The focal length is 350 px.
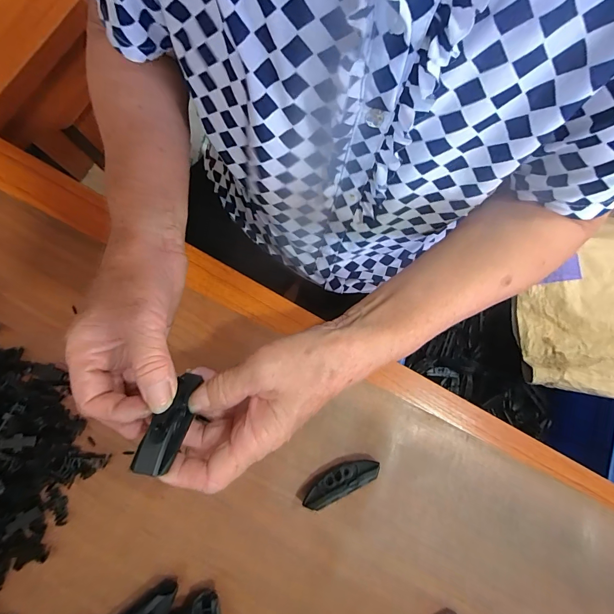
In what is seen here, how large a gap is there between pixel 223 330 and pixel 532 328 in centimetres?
60.9

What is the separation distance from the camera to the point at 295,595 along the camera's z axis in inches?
12.23

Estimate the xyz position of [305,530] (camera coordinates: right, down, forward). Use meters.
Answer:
(-0.001, 0.195, 0.318)

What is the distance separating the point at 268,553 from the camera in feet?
1.036

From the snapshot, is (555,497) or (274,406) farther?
(555,497)

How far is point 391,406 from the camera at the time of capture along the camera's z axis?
333mm

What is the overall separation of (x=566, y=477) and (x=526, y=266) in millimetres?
211

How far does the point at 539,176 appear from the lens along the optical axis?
248 mm

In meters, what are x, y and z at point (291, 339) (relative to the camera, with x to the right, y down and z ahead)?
(-0.009, 0.019, 0.217)

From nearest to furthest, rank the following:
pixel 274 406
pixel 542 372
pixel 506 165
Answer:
pixel 274 406, pixel 506 165, pixel 542 372

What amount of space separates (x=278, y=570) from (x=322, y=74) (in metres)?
0.383

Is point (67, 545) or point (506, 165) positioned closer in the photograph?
point (506, 165)

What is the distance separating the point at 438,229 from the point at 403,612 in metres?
0.333

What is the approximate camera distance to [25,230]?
36.5 centimetres

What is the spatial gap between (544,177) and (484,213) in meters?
0.045

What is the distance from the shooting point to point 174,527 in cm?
31.4

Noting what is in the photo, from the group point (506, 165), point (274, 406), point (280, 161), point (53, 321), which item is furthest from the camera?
point (53, 321)

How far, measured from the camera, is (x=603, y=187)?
226 mm

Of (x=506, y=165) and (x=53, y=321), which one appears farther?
(x=53, y=321)

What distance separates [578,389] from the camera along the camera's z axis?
0.619 metres

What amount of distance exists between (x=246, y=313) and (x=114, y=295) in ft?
0.476

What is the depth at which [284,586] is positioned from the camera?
0.312 meters

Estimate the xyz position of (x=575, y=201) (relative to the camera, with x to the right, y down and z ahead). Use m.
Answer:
(0.187, -0.074, 0.243)
